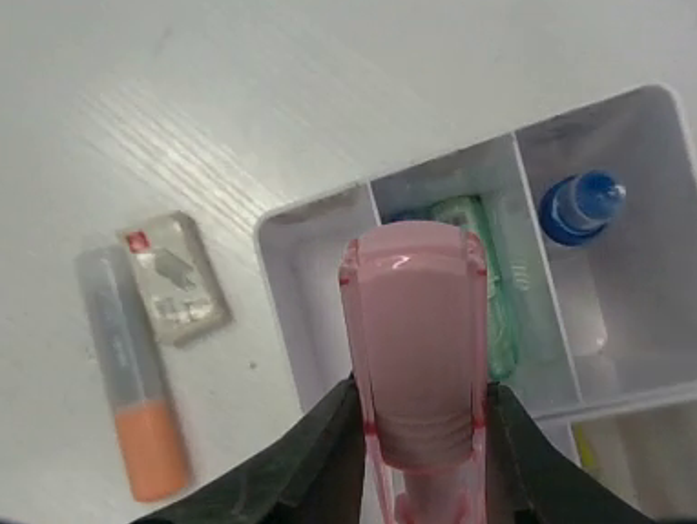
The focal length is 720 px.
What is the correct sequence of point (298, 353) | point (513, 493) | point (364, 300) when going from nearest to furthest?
point (513, 493) → point (364, 300) → point (298, 353)

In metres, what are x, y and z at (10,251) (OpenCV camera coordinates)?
(-0.156, -0.004, 0.359)

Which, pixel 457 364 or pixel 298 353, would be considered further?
pixel 298 353

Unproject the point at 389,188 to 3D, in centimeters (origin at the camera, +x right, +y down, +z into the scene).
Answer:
(1.5, -2.6, 26.2)

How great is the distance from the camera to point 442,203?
28.5 centimetres

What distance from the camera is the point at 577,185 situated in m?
0.21

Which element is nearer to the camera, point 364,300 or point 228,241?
point 364,300

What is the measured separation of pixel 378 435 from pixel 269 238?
0.530 feet

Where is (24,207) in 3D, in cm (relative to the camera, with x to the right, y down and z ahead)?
(-15.0, -2.5, 36.0)

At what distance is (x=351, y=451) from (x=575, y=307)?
0.24 meters

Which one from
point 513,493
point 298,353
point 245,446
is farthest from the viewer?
point 245,446

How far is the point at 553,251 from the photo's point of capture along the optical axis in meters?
0.34

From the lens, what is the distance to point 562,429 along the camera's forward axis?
22.5cm

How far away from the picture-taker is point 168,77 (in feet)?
1.18

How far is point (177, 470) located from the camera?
0.33 meters

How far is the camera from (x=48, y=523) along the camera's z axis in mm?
348

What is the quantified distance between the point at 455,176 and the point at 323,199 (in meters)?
0.05

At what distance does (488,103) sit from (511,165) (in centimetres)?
12.2

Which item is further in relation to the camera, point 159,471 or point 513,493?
point 159,471

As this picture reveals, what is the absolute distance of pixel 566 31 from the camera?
0.35 m

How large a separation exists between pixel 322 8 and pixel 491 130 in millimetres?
100

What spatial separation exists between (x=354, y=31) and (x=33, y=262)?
18.6 cm

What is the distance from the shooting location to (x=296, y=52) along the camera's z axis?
35.5 cm
